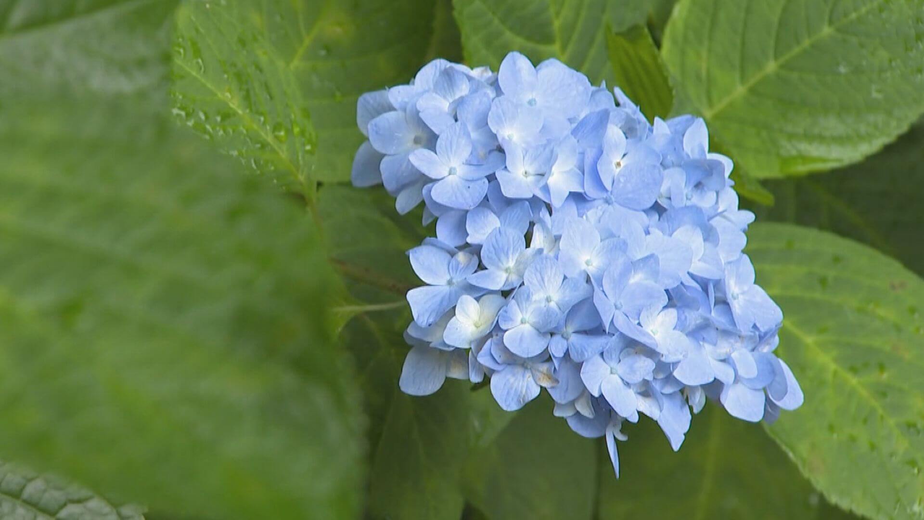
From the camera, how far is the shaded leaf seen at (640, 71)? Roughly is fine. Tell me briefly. Its depth is about 47 centimeters.
